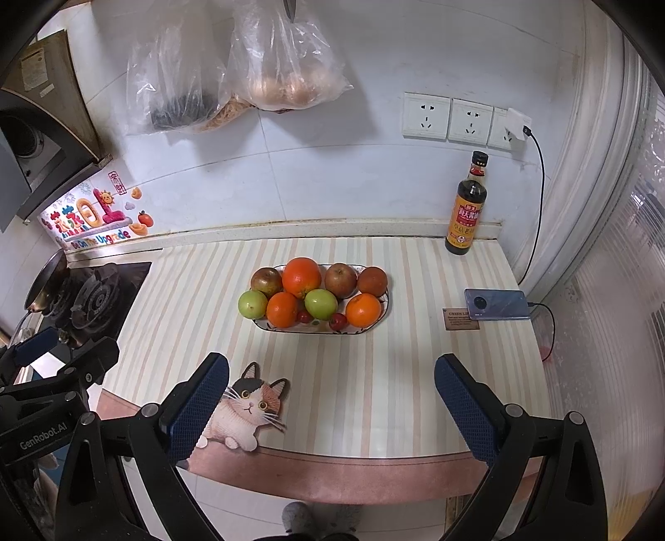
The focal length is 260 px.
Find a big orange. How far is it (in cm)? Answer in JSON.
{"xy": [301, 277], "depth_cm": 46.0}
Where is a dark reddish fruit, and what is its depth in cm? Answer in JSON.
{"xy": [373, 281], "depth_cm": 45.0}
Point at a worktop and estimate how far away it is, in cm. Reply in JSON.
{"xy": [374, 395], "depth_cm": 38.9}
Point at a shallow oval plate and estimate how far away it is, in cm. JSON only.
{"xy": [376, 320], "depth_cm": 43.0}
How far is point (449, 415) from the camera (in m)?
0.349
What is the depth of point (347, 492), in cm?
29.2
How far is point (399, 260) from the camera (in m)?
0.558
